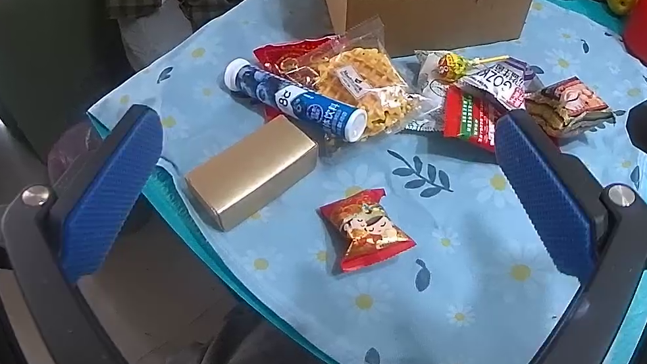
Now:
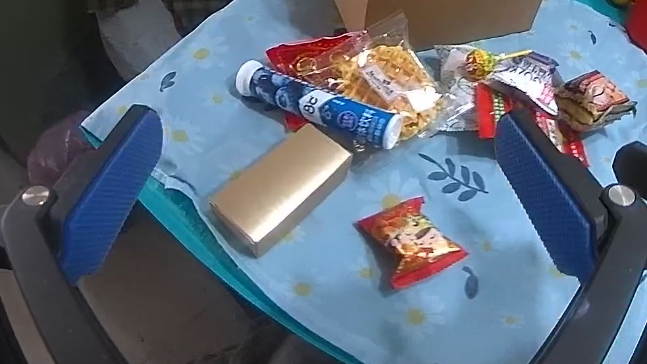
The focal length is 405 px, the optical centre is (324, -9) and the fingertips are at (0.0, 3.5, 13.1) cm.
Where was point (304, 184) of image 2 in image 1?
[270, 168]
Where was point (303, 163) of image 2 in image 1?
[271, 149]
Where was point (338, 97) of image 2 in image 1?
[309, 92]
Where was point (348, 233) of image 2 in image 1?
[310, 218]
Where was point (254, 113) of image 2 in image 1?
[240, 107]
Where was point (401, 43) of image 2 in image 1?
[376, 46]
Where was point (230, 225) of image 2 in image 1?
[200, 199]
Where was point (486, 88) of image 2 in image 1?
[457, 91]
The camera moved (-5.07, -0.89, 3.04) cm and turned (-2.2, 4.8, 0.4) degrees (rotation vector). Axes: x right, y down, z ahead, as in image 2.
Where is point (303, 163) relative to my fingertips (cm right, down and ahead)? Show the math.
In image 1: (271, 149)
Lens distortion: small
Without the rotation = (271, 149) rotated by (2.2, -4.8, -0.4) degrees = (238, 134)
Parallax in x = 238 - 303 = -65 px
Pixels from centre = 238 - 324 = -86 px
Depth = (focal length * move right - pixels from centre * move ahead) / parallax = (405 * (-5.07) - (-86) * 3.04) / (-65) = (-2053.35 - (-261.44)) / (-65) = -1791.91 / (-65) = 27.6 cm
Right of the camera ~ -1.6 cm
Down from the camera ~ 12.5 cm
From the fingertips = (right, down, depth) - fingertips = (-1.6, 12.5, 27.6) - (0.0, 3.5, 13.1) = (-1.6, 9.0, 14.5) cm
If I closed now, would that point be between the fingertips? no
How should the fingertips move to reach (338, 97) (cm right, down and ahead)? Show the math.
In image 1: (309, 92)
Lens distortion: small
Without the rotation = (309, 92) rotated by (2.2, -4.8, -0.4) degrees = (276, 76)
Parallax in x = 276 - 338 = -62 px
Pixels from centre = 276 - 324 = -48 px
Depth = (focal length * move right - pixels from centre * move ahead) / parallax = (405 * (-5.07) - (-48) * 3.04) / (-62) = (-2053.35 - (-145.92)) / (-62) = -1907.43 / (-62) = 30.8 cm
Right of the camera ~ 1.1 cm
Down from the camera ~ 8.3 cm
From the fingertips = (right, down, depth) - fingertips = (1.1, 8.3, 30.8) - (0.0, 3.5, 13.1) = (1.1, 4.8, 17.7) cm
If I closed now, would that point be between the fingertips? no
